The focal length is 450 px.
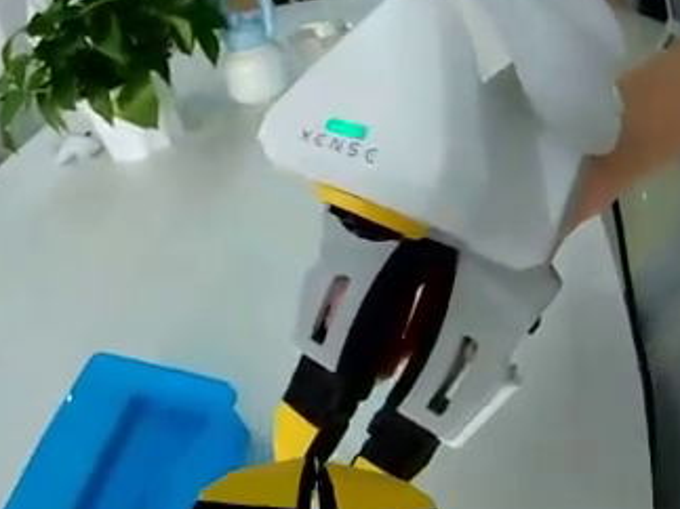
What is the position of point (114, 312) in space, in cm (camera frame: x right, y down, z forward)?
(-21.5, 5.7, 38.9)

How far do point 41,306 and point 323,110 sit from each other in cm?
45.7

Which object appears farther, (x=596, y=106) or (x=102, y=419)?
(x=102, y=419)

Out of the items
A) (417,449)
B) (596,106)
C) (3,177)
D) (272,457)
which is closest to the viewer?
(596,106)

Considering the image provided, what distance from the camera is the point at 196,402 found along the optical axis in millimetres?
287

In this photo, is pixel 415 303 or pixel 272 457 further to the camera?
pixel 272 457

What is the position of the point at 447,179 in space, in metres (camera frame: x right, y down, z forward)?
(0.025, -0.017, 0.102)

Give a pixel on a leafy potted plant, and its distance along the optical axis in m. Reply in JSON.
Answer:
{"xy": [118, 36], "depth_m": 0.440}

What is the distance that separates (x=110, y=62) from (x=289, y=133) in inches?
20.33

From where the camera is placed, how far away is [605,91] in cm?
9.6

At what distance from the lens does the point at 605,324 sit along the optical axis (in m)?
0.286

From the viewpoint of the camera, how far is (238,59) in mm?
657

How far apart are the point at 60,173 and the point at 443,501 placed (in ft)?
2.528

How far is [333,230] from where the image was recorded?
0.587 ft

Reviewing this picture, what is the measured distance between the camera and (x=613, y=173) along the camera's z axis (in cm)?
16.0

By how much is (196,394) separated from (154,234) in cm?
25.0

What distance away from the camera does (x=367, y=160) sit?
106mm

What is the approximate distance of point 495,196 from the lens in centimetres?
10.5
